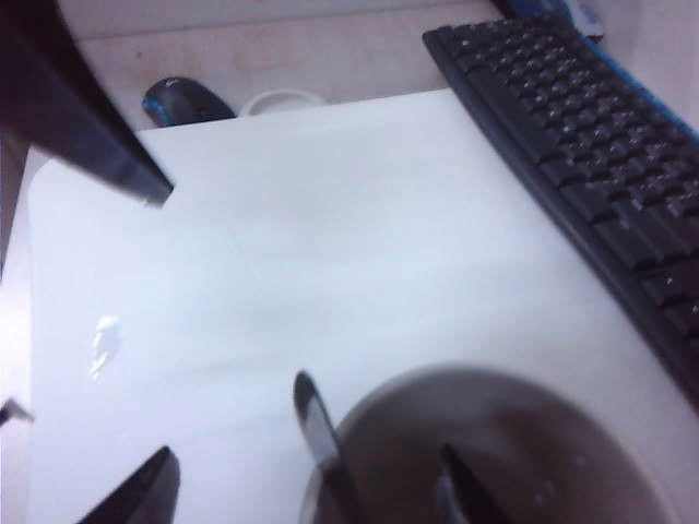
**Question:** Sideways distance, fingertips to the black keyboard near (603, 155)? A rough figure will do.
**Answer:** right 17 cm

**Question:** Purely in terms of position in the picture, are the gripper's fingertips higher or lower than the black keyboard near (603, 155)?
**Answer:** lower

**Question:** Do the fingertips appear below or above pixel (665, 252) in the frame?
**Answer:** below

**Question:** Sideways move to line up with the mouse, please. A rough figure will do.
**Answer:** left 16 cm

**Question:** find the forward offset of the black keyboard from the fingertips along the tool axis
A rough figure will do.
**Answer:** 27 cm

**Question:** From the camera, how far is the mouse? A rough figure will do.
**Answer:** 45 cm

